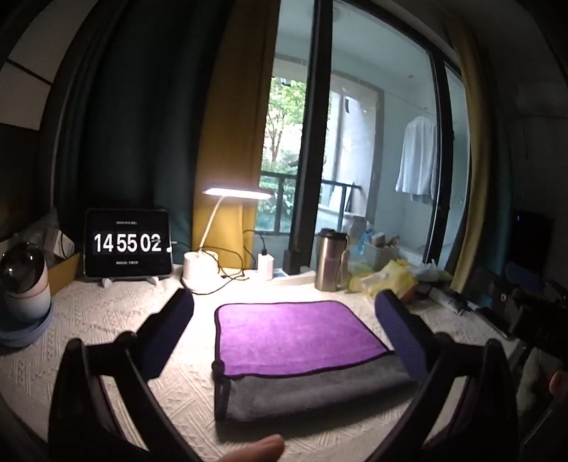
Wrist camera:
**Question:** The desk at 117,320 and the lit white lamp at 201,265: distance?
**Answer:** 25.4 centimeters.

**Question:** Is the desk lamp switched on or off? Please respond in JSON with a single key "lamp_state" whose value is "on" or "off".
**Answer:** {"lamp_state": "on"}

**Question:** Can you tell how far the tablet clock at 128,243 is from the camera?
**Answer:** 45.1 centimeters.

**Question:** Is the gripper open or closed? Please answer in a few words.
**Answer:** The gripper is open.

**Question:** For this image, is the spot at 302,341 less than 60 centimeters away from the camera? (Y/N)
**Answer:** Y.

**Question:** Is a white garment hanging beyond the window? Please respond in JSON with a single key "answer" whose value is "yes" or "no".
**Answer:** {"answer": "yes"}

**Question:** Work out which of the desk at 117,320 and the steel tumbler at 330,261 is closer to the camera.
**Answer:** The desk.

